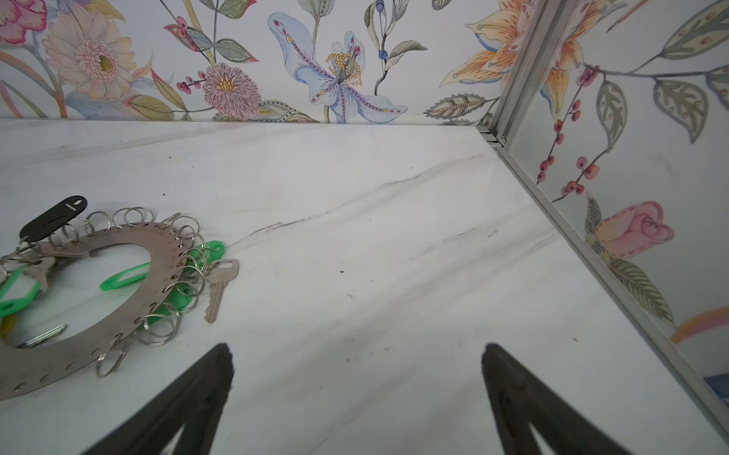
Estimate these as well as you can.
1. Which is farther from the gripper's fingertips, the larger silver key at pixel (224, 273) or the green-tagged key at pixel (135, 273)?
the green-tagged key
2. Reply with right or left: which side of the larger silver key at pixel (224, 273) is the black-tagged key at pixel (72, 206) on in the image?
left
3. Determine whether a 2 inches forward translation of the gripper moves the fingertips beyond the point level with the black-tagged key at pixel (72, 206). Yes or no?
no
